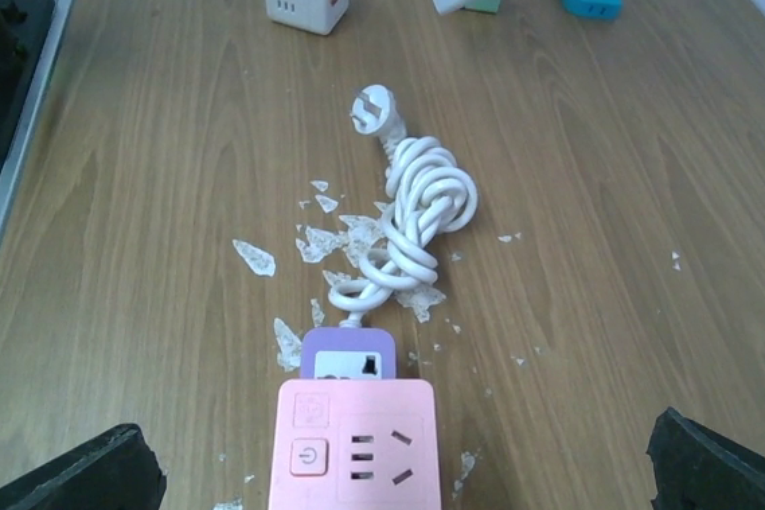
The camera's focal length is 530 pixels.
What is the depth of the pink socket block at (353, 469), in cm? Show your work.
True size ≈ 5.8 cm
Endpoints: (272, 469), (437, 469)
Apparent size = 437 − 272 = 165 px
Distance = focal length × true size / apparent size = 530 × 5.8 / 165 = 18.6 cm
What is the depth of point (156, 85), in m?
0.41
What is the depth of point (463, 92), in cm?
44.5
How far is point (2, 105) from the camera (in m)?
0.37
